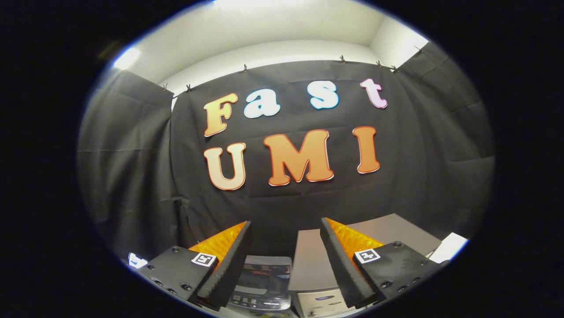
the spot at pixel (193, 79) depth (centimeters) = 110.7
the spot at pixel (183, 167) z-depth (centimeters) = 84.3
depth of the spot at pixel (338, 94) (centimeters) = 82.5
